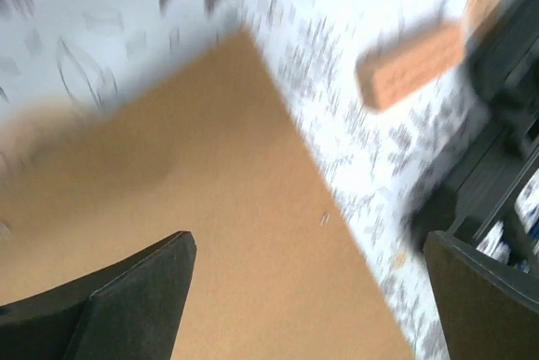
After going 3 cm forward, am I still short of the brown board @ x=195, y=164?
A: No
B: Yes
-> B
Must the end effector translate rightward to align with the wooden block @ x=393, y=74?
A: Yes
B: No
-> A
Tell me which way, left or right, the TCP should go for the flowery cloth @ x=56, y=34.
A: right
B: left
-> B
From the jaws, how far left or right is the brown board?
A: right 5 cm
B: left 5 cm
-> B
Is the wooden block @ x=393, y=74 beyond where the jaws end up after a 7.1 cm advance along their pointing direction?
A: Yes
B: No
-> A
